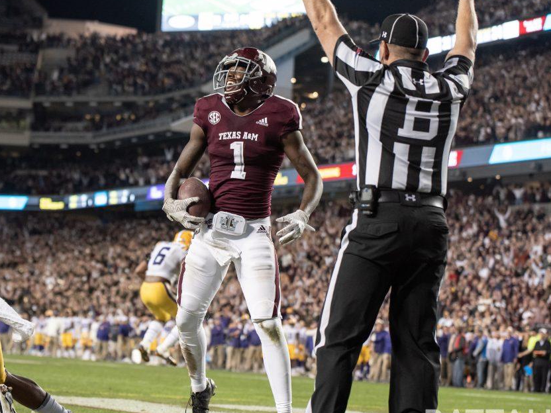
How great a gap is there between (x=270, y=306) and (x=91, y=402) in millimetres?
4136

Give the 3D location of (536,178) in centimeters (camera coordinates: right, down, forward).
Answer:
(848, -92, 2675)

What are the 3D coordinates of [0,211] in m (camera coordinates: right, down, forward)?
(-15.56, 0.28, 44.93)

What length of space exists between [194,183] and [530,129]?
21.0 metres

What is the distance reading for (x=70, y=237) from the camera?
41.5 m

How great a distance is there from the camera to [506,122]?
85.5 feet

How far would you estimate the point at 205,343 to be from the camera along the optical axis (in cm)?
601

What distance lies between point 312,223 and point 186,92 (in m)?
12.4

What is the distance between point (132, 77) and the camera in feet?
147

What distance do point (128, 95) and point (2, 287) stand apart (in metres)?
12.9

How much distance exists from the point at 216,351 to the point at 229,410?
1610 cm

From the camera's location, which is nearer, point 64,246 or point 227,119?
point 227,119

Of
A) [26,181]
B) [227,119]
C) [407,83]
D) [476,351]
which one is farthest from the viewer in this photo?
[26,181]

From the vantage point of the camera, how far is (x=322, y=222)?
3079 centimetres

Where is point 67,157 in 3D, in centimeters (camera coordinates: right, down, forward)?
(-1229, -291, 4709)

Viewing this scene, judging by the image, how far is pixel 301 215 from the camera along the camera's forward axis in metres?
5.48

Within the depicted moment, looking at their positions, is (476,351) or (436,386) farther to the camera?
(476,351)

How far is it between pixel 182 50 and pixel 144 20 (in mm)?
8428

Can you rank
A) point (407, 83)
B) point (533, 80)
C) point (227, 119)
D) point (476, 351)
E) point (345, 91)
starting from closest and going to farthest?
point (407, 83)
point (227, 119)
point (476, 351)
point (533, 80)
point (345, 91)

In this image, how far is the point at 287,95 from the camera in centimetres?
3880

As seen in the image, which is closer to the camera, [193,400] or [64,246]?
[193,400]

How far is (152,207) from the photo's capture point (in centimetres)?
3751

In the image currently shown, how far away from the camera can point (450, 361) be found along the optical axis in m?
19.8
